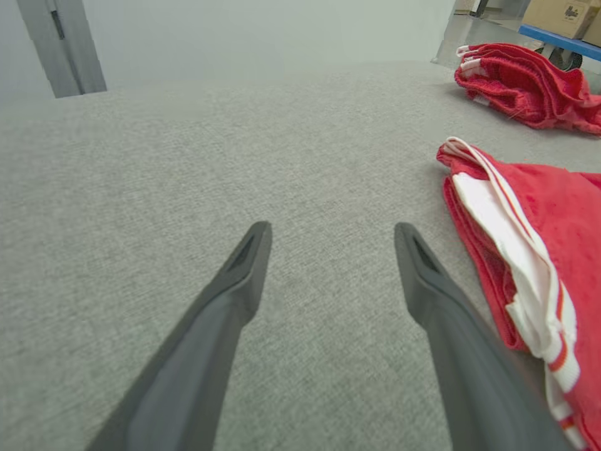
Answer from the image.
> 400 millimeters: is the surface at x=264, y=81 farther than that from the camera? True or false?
False
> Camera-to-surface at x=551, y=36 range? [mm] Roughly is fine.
1144
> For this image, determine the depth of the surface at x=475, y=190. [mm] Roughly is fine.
170
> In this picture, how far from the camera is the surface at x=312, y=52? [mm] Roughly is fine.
683
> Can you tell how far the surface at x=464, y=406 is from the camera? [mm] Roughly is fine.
59
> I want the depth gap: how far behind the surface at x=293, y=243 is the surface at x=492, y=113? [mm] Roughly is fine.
167
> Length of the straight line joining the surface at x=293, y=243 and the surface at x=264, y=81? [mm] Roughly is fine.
215
